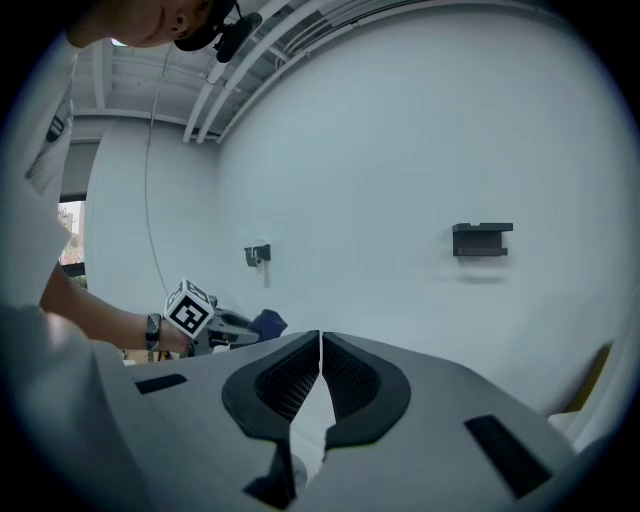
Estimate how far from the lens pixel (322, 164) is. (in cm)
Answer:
66.2 centimetres
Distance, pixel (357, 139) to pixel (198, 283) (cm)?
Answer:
192.6 centimetres
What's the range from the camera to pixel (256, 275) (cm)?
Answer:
108.4 centimetres
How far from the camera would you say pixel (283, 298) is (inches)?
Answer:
36.0 inches
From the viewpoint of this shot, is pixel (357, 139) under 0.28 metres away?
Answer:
No
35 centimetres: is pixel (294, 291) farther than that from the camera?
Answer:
Yes
